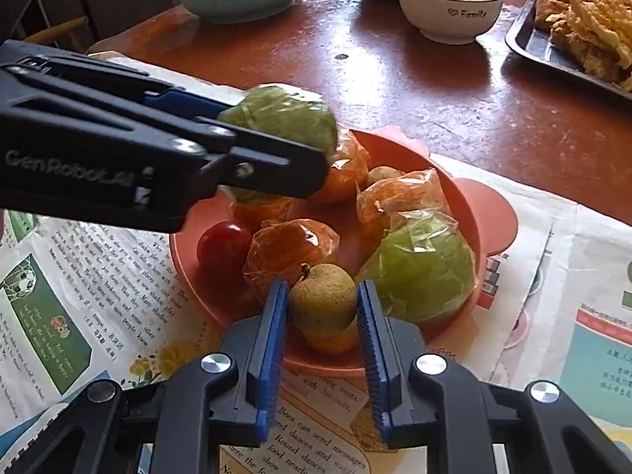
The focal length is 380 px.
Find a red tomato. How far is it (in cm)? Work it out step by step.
Pixel: (221, 249)
Edges: (216, 276), (229, 220)
Apparent size = √((229 - 216)² + (276 - 220)²) = 57 px
Real size ≈ 2.6 cm
Depth = focal length × real size / apparent size = 380 × 2.6 / 57 = 17.3 cm
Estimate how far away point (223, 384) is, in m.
0.073
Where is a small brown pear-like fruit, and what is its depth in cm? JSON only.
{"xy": [324, 297], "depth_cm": 11.3}
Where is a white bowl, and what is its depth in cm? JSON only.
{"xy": [448, 21], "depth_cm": 31.6}
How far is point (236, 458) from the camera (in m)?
0.125
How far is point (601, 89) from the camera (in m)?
0.265
